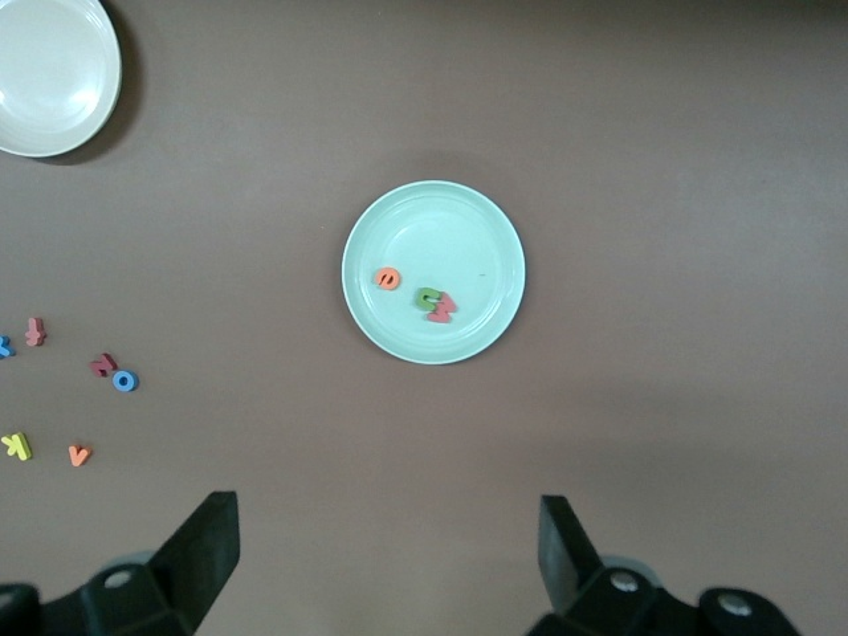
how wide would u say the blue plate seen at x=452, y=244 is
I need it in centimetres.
~19.7 centimetres

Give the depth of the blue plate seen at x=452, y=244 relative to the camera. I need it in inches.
~22.4 inches

